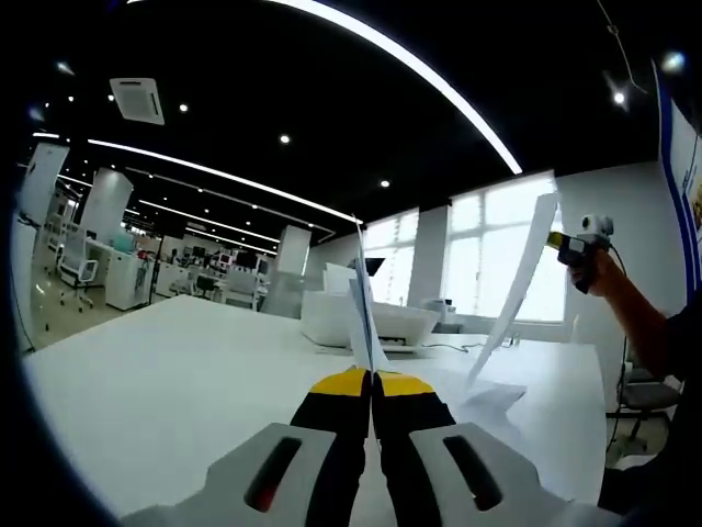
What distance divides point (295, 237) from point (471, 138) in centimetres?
486.6

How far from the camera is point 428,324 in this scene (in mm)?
755

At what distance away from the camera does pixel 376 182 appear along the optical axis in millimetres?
3855

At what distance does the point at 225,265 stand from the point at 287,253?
6.585 feet

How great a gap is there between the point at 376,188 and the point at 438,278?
6.409ft

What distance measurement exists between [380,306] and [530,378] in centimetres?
46.1

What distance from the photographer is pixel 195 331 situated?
38.0 cm

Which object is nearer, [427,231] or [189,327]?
[189,327]

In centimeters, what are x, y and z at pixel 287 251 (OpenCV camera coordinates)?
(-207.1, -28.7, 578.5)

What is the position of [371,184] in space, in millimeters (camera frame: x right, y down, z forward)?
(70, -1379, 3937)

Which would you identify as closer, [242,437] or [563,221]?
[242,437]

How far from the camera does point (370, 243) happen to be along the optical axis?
5117 mm

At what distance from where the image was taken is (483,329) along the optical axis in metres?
2.436

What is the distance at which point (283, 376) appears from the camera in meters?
0.311

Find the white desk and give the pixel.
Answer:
(166, 373)

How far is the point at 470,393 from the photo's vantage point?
337 millimetres

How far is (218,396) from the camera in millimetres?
180

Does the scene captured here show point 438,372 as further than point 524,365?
No
